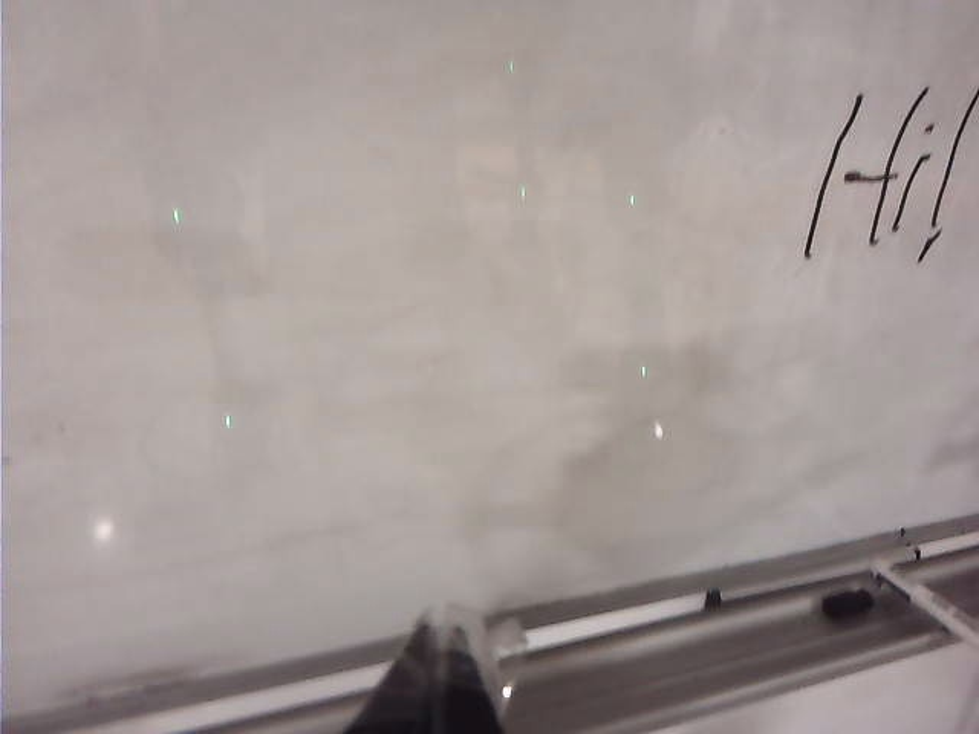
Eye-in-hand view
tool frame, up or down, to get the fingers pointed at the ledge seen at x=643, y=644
Down
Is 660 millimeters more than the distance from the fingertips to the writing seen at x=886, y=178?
Yes
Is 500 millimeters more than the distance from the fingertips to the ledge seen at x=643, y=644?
Yes
